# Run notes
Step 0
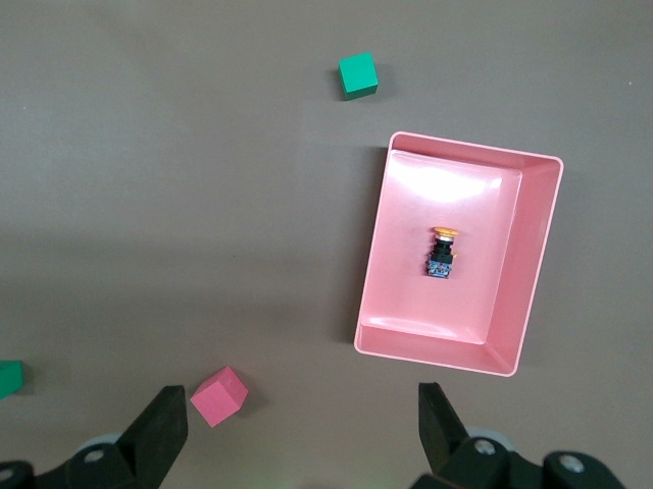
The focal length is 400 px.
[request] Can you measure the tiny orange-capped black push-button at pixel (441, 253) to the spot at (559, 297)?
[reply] ~221 mm
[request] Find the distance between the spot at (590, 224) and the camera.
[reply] 642 mm.
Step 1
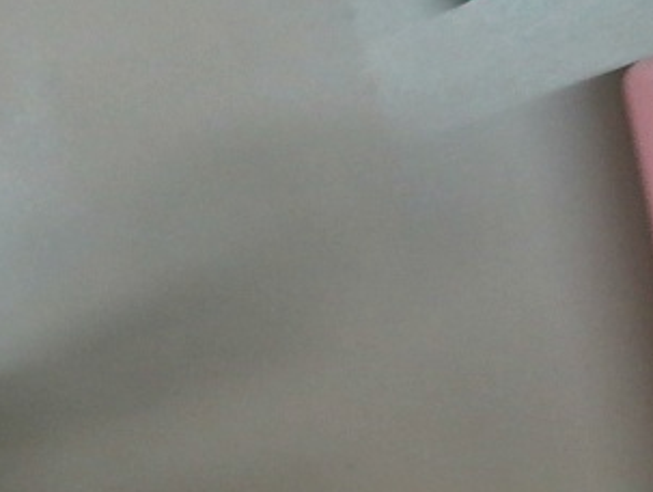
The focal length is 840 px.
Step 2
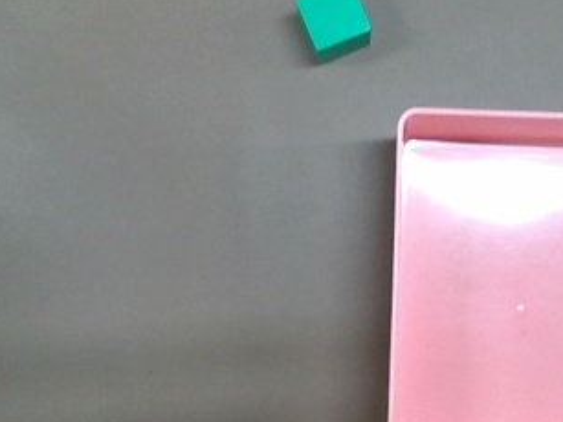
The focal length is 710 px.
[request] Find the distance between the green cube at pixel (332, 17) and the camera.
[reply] Approximately 596 mm.
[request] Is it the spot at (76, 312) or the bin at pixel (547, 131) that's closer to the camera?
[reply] the bin at pixel (547, 131)
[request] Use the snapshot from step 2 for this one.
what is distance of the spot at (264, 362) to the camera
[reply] Around 645 mm.
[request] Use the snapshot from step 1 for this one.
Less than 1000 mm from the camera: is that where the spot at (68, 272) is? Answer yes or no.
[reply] yes
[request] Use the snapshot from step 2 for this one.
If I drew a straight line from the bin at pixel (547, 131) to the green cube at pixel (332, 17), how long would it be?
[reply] 200 mm
